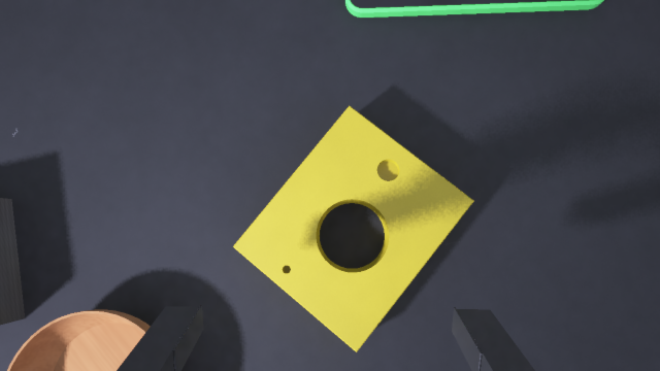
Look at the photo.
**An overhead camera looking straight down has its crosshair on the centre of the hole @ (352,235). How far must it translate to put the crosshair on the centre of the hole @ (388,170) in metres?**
~0.039m

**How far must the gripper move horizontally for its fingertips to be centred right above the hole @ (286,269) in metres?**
~0.028m

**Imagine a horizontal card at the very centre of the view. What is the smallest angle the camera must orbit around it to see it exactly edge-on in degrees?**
~82°

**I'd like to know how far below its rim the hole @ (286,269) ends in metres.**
~0.006m

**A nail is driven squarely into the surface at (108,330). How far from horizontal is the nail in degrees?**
~90°

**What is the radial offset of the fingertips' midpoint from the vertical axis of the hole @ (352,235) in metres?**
~0.034m

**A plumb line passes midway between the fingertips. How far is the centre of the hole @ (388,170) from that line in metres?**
~0.072m

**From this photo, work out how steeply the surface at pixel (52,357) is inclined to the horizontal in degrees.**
~47°

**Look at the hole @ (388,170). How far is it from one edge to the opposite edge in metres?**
~0.012m

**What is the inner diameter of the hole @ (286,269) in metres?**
~0.004m

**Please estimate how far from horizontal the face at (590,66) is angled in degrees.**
~0°

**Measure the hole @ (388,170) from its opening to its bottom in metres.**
~0.005m

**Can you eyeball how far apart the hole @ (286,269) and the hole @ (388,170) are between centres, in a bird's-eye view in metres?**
~0.073m

